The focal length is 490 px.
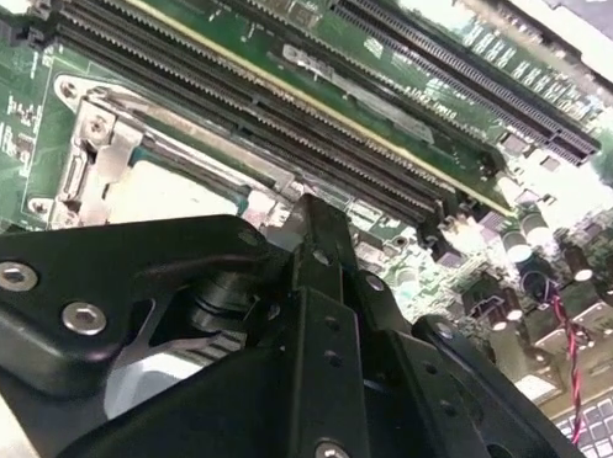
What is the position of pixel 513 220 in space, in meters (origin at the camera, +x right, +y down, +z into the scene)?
(0.074, -0.003, 0.179)

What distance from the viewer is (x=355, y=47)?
0.470 feet

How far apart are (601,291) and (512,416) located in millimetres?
107

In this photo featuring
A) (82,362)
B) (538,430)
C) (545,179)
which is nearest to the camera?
(82,362)

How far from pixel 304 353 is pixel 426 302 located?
13.8cm

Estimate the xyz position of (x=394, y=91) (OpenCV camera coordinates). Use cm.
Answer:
(2.6, -4.1, 14.8)

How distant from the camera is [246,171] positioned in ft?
0.56

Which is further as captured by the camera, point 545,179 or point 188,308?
point 545,179

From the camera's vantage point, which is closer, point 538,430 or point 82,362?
point 82,362

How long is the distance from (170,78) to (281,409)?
11.3 centimetres

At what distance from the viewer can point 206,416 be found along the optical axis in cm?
6.9

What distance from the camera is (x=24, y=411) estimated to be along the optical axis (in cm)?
6.5

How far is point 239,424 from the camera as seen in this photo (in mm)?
71

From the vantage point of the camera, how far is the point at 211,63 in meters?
0.15

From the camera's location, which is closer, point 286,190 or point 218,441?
point 218,441

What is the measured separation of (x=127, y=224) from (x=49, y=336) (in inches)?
1.42

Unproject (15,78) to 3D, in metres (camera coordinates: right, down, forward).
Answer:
(-0.094, -0.049, 0.155)

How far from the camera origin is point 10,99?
15.9 cm

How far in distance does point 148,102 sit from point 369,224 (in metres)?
0.09

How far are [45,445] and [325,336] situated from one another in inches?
1.87

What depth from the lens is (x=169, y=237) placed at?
3.97 inches

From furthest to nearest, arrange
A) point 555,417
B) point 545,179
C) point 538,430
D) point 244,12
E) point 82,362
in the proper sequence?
1. point 555,417
2. point 545,179
3. point 244,12
4. point 538,430
5. point 82,362

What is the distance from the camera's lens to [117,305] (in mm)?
77
